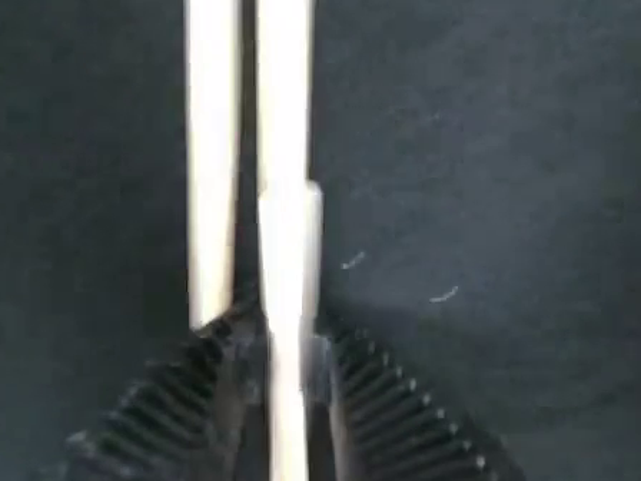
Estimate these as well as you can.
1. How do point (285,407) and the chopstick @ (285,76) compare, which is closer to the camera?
the chopstick @ (285,76)
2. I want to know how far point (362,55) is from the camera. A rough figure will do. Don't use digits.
ten centimetres
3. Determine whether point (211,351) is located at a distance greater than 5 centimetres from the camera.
yes
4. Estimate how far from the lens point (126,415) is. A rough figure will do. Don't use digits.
ten centimetres
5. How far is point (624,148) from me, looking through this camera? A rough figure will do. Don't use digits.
eleven centimetres
